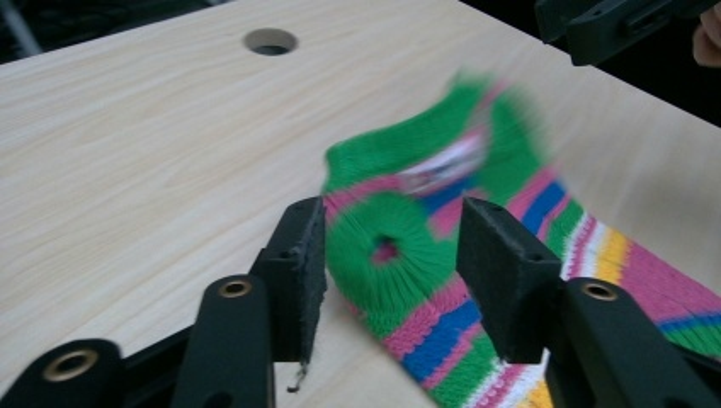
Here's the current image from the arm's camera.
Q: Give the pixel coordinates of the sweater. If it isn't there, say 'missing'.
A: (374,223)
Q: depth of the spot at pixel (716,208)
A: It's 10.9 inches away.
